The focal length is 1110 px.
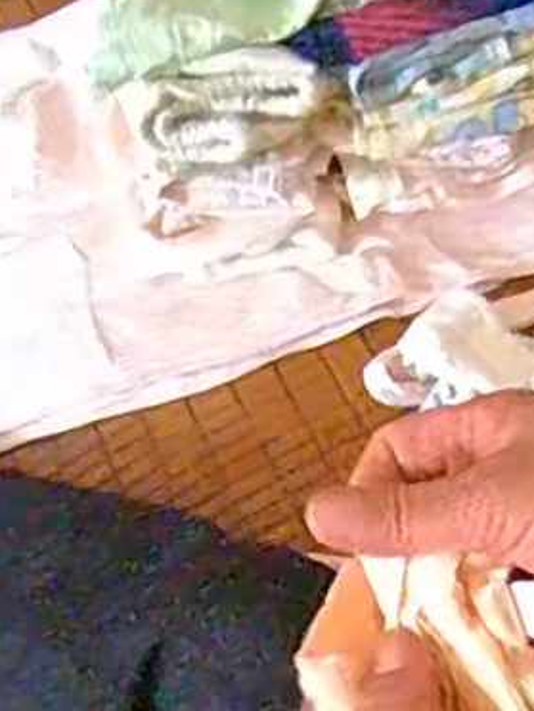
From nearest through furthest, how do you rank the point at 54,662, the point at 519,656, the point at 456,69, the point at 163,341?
1. the point at 519,656
2. the point at 54,662
3. the point at 456,69
4. the point at 163,341

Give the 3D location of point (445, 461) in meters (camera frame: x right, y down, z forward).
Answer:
(0.055, 0.033, 0.342)

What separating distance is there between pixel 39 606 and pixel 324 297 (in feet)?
0.904

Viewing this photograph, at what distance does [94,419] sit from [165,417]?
4.6 centimetres

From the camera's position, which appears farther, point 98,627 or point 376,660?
point 98,627

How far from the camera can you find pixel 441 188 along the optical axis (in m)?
0.746

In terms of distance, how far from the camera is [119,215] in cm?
81.1

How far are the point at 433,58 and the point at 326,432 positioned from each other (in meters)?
0.239

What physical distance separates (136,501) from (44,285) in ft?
0.668

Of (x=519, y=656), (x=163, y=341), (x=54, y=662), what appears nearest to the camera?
(x=519, y=656)

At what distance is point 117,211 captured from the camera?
81.4 cm

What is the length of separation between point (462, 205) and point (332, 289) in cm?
10.9

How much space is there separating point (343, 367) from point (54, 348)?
0.676 feet

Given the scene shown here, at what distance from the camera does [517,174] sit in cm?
75.6

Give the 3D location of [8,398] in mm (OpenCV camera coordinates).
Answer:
(-178, 31, 786)

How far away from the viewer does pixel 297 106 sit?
26.49 inches

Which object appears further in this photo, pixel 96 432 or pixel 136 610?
pixel 96 432

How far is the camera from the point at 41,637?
0.628 m

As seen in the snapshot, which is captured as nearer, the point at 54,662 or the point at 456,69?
the point at 54,662

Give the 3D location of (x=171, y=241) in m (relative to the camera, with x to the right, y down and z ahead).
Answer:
(-0.065, -0.078, 0.779)

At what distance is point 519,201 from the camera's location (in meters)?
0.764

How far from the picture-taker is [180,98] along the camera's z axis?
0.665 meters

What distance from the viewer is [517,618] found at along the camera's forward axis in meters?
0.300
